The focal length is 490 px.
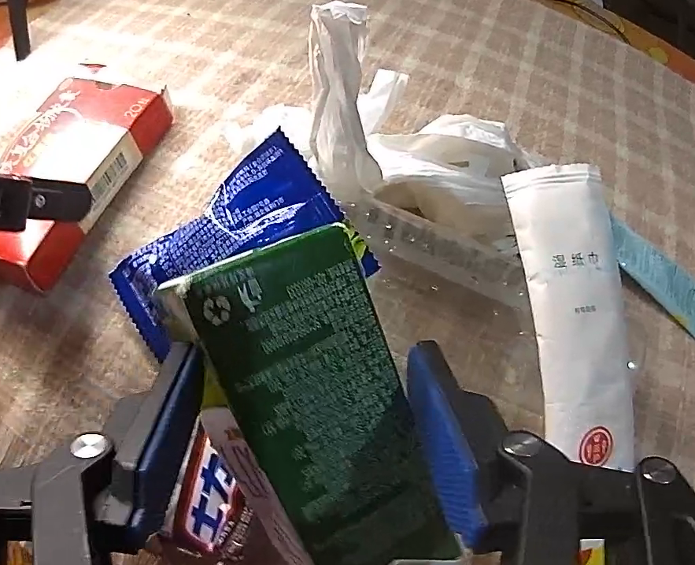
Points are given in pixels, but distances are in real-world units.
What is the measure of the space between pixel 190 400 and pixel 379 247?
0.144 m

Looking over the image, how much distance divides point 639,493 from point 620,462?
0.287 ft

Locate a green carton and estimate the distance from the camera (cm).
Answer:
[316, 390], 10.2 cm

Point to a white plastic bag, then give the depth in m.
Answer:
[394, 146], 0.200 m

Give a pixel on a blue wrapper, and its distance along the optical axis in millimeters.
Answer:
[237,224], 173 millimeters

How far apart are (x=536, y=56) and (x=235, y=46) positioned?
0.231 meters

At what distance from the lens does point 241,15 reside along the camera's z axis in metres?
0.330

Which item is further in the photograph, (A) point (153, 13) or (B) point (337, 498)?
(A) point (153, 13)

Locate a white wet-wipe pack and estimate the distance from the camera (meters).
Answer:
(571, 295), 0.151 meters

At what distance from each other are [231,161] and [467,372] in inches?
6.50

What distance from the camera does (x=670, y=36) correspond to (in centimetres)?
99.4

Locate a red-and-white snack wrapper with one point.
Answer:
(213, 508)

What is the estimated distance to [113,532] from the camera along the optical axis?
0.062 meters

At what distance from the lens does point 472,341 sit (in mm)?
214

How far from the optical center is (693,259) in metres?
0.249

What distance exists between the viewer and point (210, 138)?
0.864 ft

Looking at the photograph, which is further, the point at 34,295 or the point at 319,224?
the point at 34,295

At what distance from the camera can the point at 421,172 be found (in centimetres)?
19.4

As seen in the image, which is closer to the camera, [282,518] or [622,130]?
[282,518]

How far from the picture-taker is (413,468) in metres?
0.112

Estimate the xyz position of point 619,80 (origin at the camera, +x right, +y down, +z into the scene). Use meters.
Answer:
(0.228, -0.156, 0.327)

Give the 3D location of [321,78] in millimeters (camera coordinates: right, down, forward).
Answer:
(-8, -70, 157)
